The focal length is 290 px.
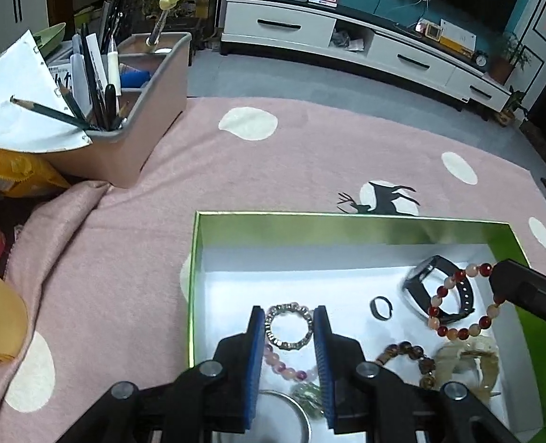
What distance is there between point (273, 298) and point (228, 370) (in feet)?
0.44

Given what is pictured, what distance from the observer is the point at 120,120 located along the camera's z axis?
0.747 feet

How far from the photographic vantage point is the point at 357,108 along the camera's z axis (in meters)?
1.35

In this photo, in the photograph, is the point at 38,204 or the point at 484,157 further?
the point at 484,157

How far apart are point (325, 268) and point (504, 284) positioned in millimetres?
142

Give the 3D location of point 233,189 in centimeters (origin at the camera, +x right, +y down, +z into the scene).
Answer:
(-3.8, -3.1, 27.7)

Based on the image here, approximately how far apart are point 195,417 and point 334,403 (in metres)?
0.04

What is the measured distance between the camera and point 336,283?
22.8 cm

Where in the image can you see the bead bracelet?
[461,300]

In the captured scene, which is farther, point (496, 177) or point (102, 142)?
point (496, 177)

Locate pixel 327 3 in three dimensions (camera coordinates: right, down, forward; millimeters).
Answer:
(283, -1241, 1286)

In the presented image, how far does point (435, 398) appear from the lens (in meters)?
0.06

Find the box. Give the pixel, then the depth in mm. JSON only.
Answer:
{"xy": [337, 224], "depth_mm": 184}

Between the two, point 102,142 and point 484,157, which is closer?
point 102,142

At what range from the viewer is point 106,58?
21.1 cm

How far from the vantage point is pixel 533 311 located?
9.2cm

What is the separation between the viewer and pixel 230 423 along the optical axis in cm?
6.3

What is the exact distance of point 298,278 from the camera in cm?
22.5

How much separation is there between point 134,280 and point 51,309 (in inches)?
3.09
